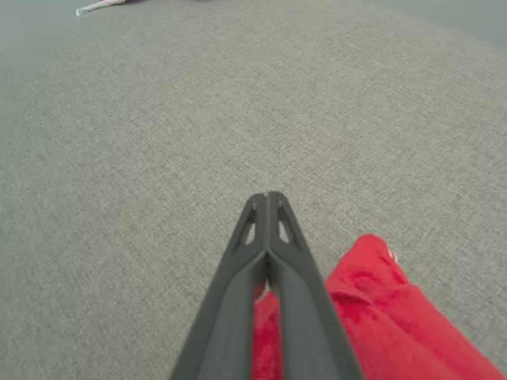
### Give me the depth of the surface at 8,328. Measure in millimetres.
157 millimetres.

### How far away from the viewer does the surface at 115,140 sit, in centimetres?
21.5 centimetres.

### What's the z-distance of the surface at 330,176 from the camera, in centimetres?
18.5 centimetres.

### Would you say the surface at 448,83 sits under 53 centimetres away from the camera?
Yes.

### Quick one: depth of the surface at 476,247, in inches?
6.1 inches.

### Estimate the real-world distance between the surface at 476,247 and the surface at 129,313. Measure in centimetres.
16.9 centimetres.

